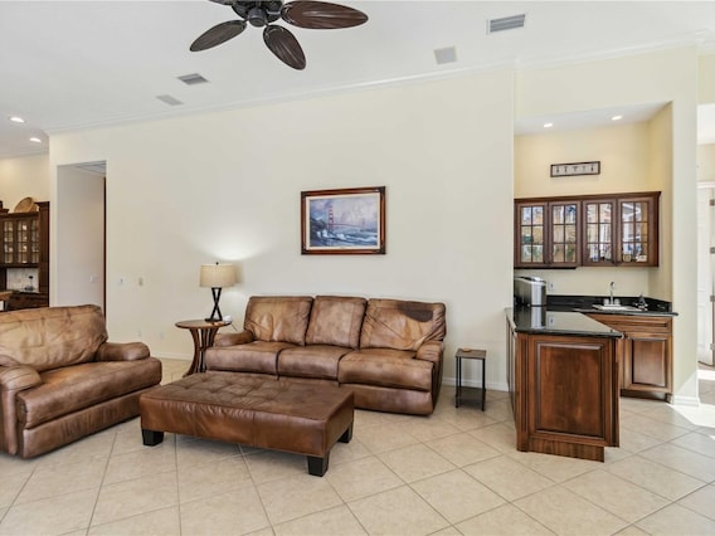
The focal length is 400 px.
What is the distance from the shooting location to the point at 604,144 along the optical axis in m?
4.58

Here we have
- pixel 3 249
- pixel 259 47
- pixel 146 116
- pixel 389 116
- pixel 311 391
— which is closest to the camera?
pixel 311 391

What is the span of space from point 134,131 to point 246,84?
2.15 metres

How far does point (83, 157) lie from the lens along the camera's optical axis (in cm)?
601

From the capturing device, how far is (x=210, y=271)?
15.4 feet

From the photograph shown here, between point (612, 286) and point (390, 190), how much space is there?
2.74 m

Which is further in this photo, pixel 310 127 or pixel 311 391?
pixel 310 127

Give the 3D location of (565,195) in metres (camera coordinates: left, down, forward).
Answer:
(-2.43, -0.84, 4.61)

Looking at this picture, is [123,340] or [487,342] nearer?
[487,342]

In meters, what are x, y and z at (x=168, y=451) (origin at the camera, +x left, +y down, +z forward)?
(1.34, 1.30, 2.84)

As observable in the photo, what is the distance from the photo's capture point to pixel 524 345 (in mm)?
2782

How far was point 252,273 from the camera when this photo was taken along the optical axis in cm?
514

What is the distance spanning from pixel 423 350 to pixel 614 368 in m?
1.51

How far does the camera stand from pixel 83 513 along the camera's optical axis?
211cm

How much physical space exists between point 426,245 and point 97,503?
348 centimetres

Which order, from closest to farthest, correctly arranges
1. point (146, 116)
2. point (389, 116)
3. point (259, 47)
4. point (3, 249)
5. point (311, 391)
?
1. point (311, 391)
2. point (259, 47)
3. point (389, 116)
4. point (146, 116)
5. point (3, 249)

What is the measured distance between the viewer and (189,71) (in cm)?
435

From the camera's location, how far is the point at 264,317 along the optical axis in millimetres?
4545

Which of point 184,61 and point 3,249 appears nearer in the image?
point 184,61

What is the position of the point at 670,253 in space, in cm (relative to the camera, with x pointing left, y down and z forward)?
(-303, -14, 383)

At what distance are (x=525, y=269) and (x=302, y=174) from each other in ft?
9.69

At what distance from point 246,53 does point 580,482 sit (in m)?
4.50

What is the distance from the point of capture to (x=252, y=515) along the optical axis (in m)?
2.09
